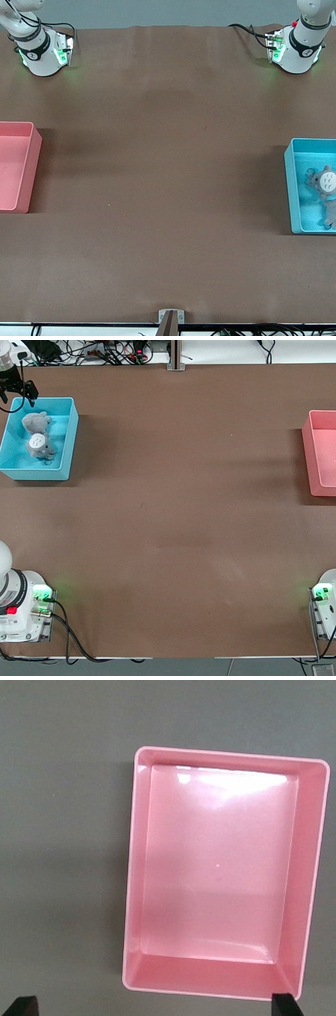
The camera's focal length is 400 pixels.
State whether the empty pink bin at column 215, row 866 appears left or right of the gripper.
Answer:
right
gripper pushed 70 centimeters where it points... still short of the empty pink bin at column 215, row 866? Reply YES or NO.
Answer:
NO
